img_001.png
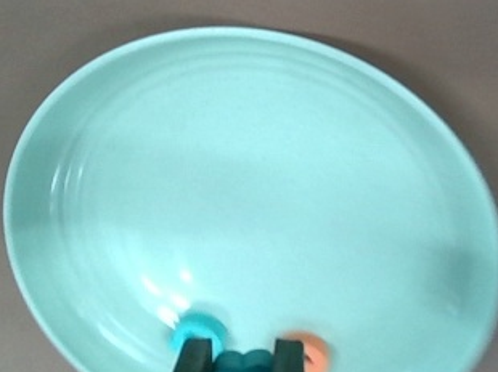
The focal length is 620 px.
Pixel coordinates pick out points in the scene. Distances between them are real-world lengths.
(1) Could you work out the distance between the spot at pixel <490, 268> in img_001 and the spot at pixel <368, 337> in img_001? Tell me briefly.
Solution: About 71 mm, straight-line.
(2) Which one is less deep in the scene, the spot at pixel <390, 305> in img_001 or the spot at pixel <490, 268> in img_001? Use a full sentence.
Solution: The spot at pixel <490, 268> in img_001 is closer to the camera.
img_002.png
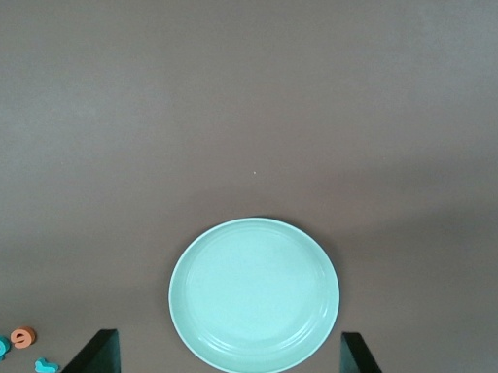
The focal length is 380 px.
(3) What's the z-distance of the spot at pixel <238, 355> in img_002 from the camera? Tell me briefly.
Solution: Depth: 457 mm.
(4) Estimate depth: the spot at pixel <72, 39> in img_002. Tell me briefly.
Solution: 411 mm, roughly.
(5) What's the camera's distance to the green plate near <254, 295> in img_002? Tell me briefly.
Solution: 452 mm or so.
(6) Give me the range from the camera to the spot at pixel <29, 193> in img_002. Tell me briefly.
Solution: 440 mm, roughly.
